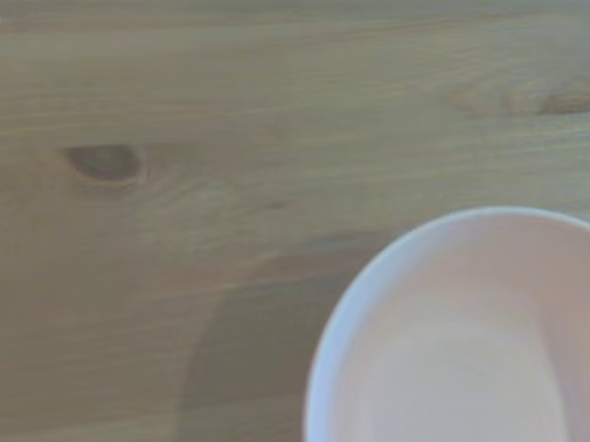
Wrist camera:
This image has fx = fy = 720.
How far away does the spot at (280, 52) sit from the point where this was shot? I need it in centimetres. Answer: Roughly 26.3 centimetres from the viewpoint.
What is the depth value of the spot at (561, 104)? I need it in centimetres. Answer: Around 27.2 centimetres.
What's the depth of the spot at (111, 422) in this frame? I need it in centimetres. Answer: Roughly 21.9 centimetres.
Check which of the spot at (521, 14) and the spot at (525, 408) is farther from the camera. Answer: The spot at (521, 14) is more distant.
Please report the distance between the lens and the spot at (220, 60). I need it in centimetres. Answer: Its depth is about 25.8 centimetres.
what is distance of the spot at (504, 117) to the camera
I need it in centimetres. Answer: It's 26.7 centimetres away.
